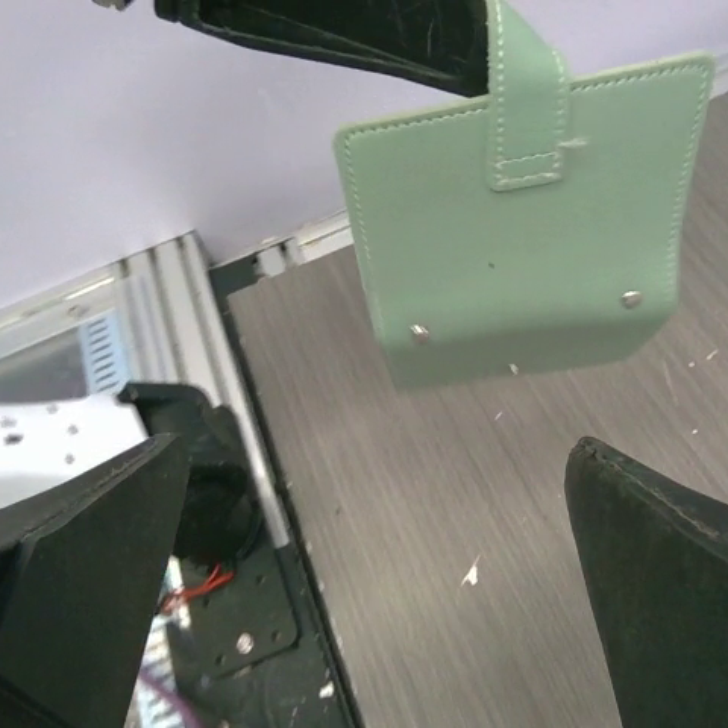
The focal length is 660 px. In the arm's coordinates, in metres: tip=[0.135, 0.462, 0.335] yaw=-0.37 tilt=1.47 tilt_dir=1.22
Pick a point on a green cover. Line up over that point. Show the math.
Green cover: pixel (513, 188)
Spot straight below the gripper: (460, 682)
Gap right in the image ≈ 0.041 m
Gap up in the image ≈ 0.081 m
Image right, in the arm's axes = (cos(yaw), sin(yaw)) = (cos(-0.37), sin(-0.37)) = (0.932, -0.362)
Image up, in the arm's axes = (-sin(yaw), cos(yaw)) = (0.362, 0.932)
Move = gap right × image right + gap up × image up = 0.041 × (0.932, -0.362) + 0.081 × (0.362, 0.932) = (0.068, 0.061) m
Target = tip + move = (0.135, 0.462) + (0.068, 0.061) = (0.203, 0.523) m
Distance to move = √(0.068² + 0.061²) = 0.091 m
Already lined up (within 0.02 m)? 0.091 ≥ 0.02, so no
